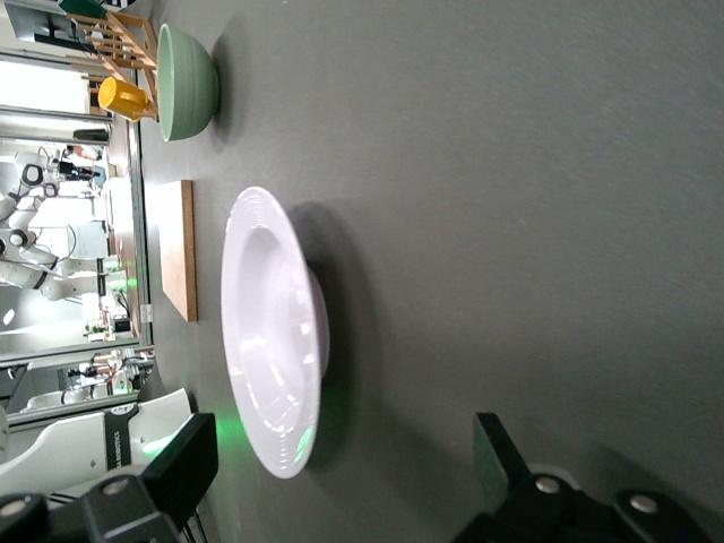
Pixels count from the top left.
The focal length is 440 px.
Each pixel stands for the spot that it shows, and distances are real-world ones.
measured distance the spot at pixel (372,68) to the spot at pixel (224,473) = 0.60 metres.
more distant: the spot at pixel (184,368) or the spot at pixel (136,194) = The spot at pixel (136,194).
distance camera to the spot at pixel (544,24) = 0.15 metres.
the spot at pixel (372,68) camera distance = 0.25 metres.
the spot at pixel (336,209) depth value = 0.29 metres.
less depth (the spot at pixel (371,318) vs the spot at pixel (224,473)) = The spot at pixel (371,318).
true distance the spot at pixel (371,318) to the spot at pixel (184,368) = 0.73 metres.
